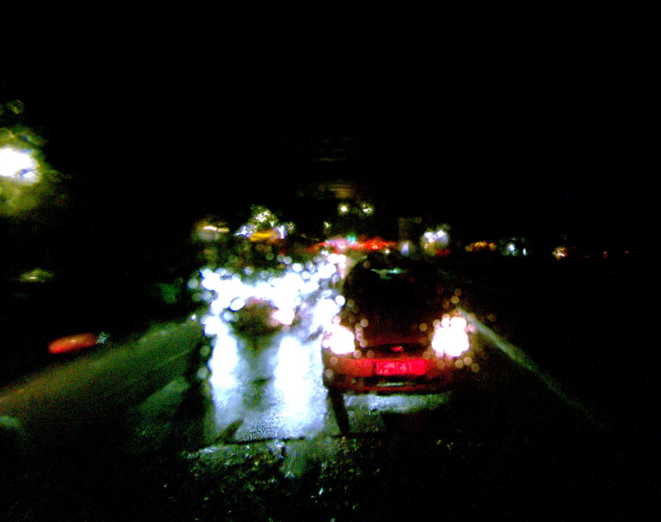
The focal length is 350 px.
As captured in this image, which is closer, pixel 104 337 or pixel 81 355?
pixel 81 355

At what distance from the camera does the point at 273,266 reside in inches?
347

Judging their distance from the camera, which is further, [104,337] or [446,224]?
[446,224]

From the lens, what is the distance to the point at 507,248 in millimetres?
58237

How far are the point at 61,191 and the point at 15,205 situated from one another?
5.78 feet

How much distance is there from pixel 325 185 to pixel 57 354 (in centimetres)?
1577

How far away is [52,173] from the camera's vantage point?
566 inches

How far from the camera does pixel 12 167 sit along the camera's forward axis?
42.9 feet

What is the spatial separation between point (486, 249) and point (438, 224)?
10019 mm

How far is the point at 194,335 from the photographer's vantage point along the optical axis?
14.9ft

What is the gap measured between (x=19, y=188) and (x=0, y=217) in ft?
3.60

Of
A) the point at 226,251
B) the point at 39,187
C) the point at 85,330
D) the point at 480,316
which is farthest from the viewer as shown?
the point at 226,251

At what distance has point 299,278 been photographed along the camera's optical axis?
32.2 ft

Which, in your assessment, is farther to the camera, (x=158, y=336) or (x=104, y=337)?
(x=158, y=336)

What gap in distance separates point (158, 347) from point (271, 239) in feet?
53.3

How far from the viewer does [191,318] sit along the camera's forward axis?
15.5 feet

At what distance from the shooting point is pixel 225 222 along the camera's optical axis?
2719cm

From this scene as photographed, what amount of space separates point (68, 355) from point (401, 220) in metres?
39.7

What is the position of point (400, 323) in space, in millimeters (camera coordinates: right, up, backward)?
(825, -713, -3984)

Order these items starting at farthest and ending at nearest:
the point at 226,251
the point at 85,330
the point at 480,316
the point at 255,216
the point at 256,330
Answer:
the point at 255,216 → the point at 226,251 → the point at 256,330 → the point at 480,316 → the point at 85,330

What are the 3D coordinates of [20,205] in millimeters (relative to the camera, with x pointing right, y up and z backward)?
(-9632, 1808, -13311)

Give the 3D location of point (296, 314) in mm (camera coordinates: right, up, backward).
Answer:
(-757, -1312, -9016)

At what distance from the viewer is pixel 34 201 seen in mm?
13780
